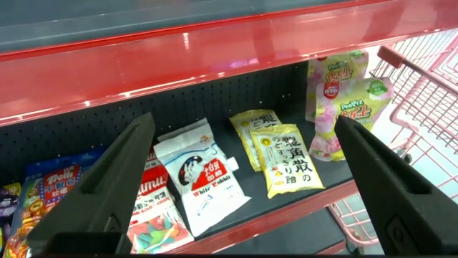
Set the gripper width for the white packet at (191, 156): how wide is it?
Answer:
12.6 cm
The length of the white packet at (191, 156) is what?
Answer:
20.3 cm
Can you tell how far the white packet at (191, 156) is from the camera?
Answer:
52.3 cm
